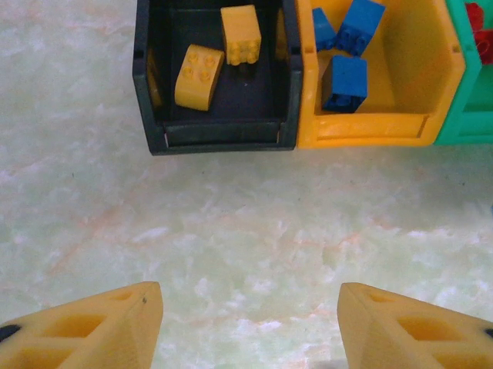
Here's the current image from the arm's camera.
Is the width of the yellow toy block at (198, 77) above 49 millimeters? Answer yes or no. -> No
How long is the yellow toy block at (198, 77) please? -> 58 millimeters or so.
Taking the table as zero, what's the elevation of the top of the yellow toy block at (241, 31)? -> Its top is 35 millimeters up.
